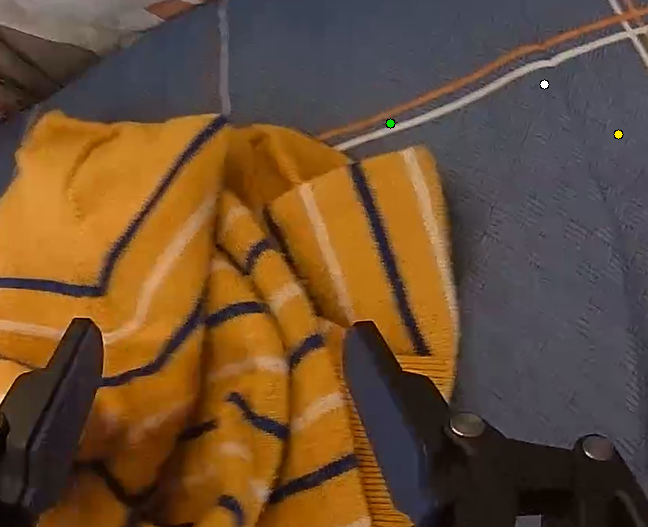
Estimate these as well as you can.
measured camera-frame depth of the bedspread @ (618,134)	174 mm
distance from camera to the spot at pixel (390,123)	219 mm
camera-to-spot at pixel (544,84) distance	192 mm
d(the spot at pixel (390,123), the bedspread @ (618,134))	109 mm
